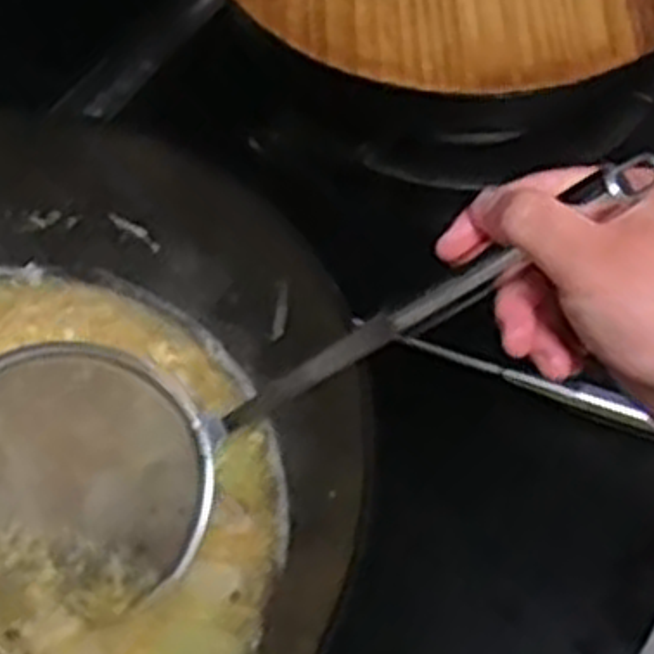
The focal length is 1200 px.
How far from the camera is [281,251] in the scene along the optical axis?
21.03 inches

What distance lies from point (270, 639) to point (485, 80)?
29.7 cm

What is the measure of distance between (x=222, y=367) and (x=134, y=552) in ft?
0.322

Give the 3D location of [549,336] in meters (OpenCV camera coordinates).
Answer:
(0.081, 0.003, 0.434)

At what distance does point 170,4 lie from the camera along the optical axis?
903mm

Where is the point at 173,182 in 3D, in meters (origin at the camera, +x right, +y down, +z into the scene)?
(-0.069, -0.065, 0.546)

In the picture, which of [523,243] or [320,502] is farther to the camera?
[320,502]

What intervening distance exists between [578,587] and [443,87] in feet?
0.886

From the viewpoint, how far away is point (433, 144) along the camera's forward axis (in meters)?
0.727

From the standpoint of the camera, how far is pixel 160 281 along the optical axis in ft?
1.941

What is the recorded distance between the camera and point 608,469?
645 millimetres

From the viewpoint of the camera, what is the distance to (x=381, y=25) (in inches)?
24.88

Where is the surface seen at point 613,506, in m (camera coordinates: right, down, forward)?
(0.155, 0.097, 0.641)

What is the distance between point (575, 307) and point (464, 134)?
0.337 metres

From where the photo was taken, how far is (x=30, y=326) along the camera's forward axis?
0.587 metres

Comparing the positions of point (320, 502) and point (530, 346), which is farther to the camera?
point (320, 502)

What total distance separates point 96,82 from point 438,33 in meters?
0.316

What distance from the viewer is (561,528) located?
2.095ft

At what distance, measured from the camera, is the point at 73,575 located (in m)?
0.520

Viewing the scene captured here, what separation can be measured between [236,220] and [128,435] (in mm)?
108
